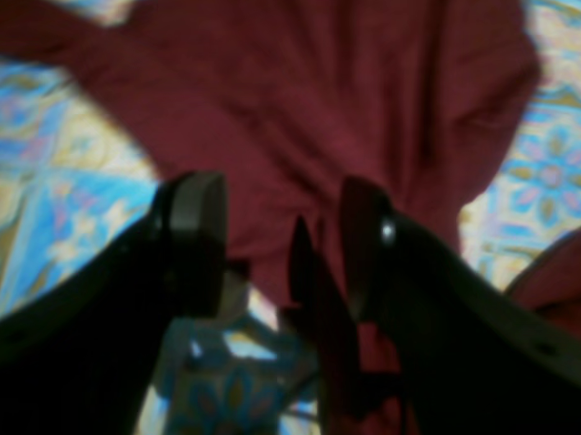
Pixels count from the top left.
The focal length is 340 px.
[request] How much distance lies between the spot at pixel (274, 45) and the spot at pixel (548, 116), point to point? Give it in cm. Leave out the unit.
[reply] 18.9
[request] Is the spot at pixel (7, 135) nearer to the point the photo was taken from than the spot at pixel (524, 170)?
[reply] yep
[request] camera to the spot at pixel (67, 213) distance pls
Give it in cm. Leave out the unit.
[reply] 19.0
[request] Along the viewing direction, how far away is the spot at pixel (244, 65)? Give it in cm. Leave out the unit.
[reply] 21.0
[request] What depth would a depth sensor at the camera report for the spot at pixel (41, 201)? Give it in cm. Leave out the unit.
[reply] 18.9
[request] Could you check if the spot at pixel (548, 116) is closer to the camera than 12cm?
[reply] nope
